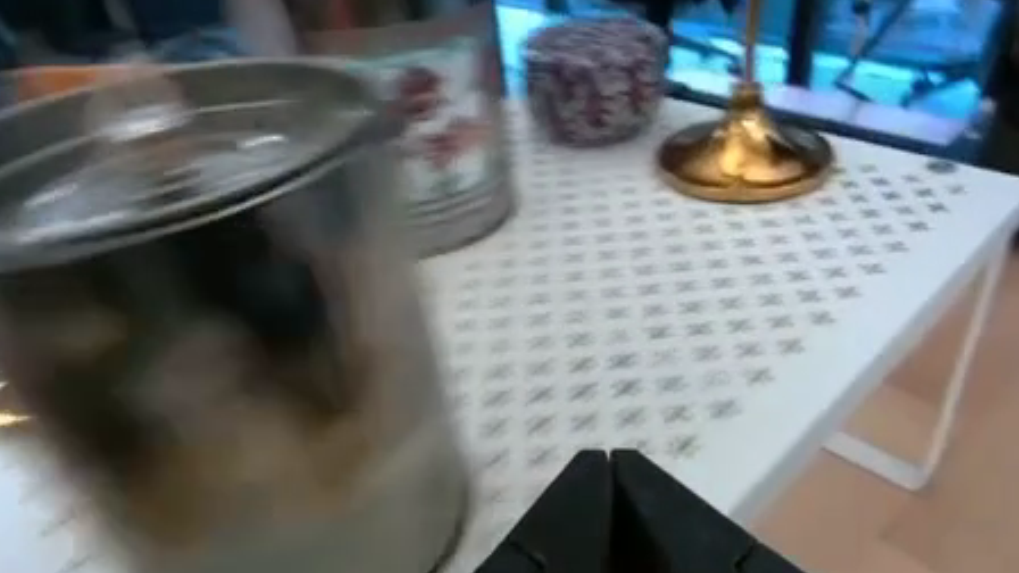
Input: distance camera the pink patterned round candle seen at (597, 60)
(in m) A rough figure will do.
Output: Somewhere near 0.29 metres.
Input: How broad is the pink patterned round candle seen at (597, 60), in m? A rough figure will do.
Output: Close to 0.05 metres.
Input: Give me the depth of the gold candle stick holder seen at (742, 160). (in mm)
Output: 269 millimetres, roughly.
